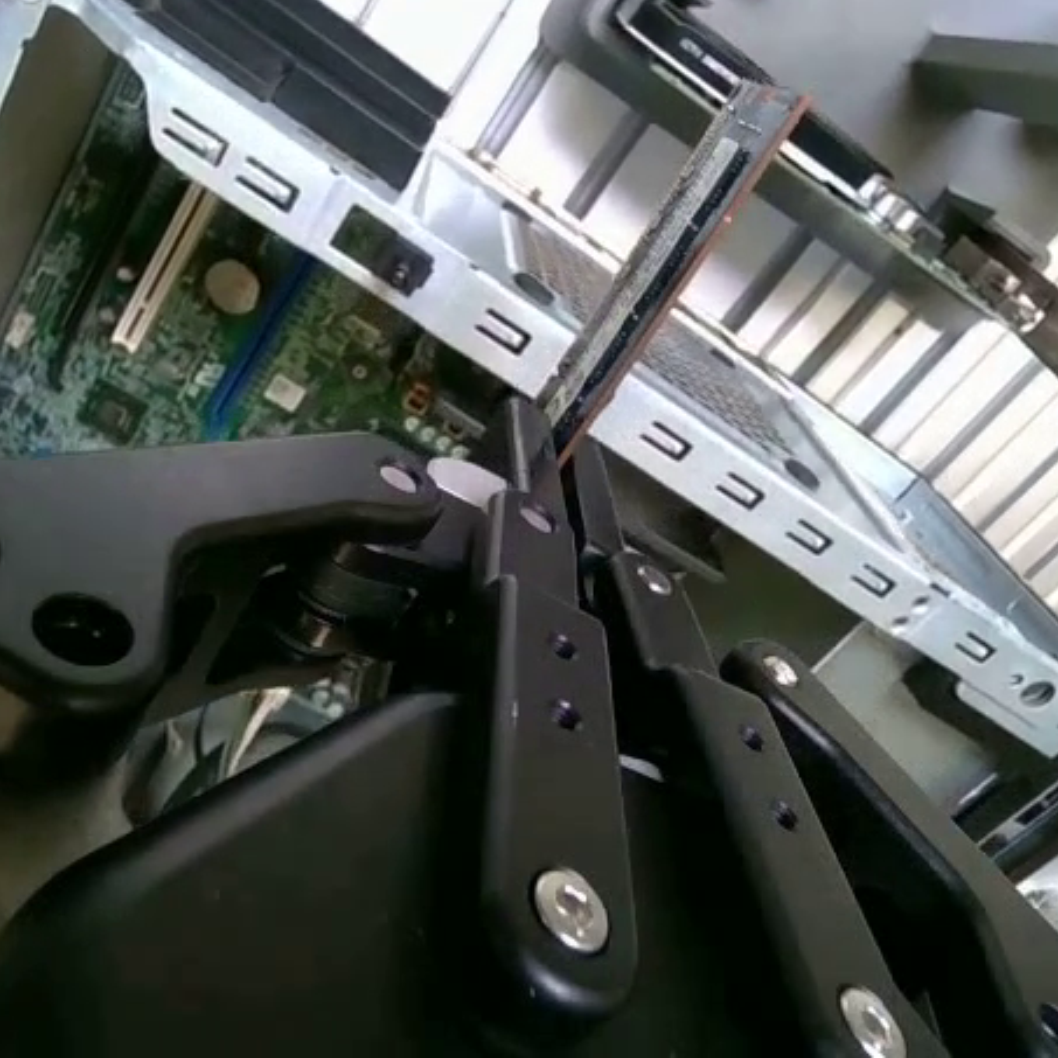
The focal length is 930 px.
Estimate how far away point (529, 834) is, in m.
0.067
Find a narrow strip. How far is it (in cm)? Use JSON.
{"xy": [678, 241], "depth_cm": 13.8}
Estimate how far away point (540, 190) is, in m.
0.337
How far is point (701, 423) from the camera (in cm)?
20.2
